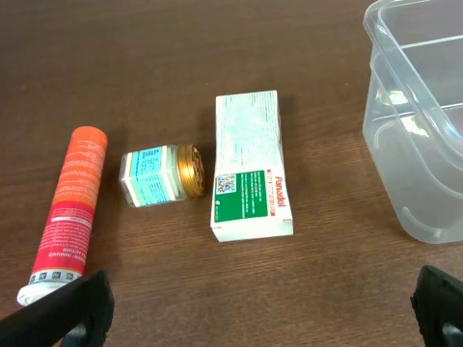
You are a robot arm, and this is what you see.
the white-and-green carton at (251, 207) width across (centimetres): 4.8
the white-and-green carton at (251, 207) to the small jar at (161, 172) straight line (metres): 0.067
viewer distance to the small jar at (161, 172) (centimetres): 21.2
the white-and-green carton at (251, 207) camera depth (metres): 0.200
